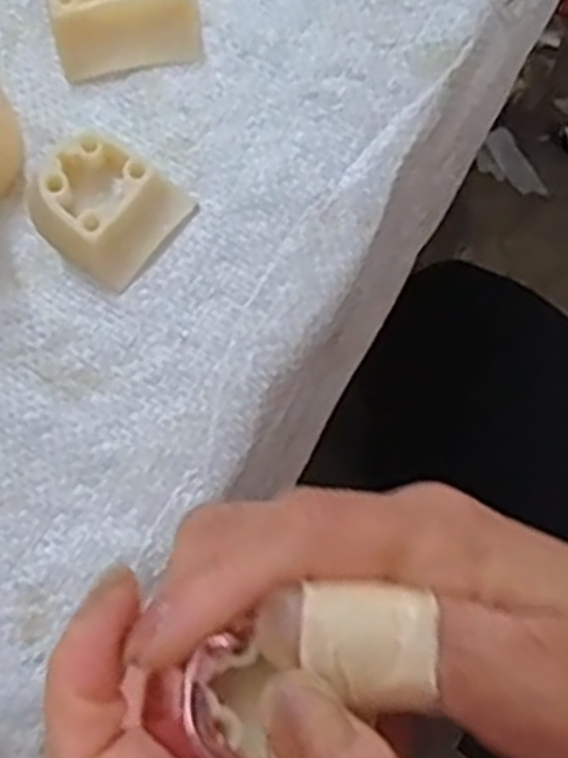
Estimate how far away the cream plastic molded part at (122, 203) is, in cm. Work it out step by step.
Edges: (47, 157), (156, 253)
Real span ~ 4.4 cm
Span in the image = sqrt((156 - 47)**2 + (253 - 157)**2) = 145 px
Focal length ~ 900 px
Depth = focal length * real span / span in the image = 900 * 4.4 / 145 = 27.3 cm
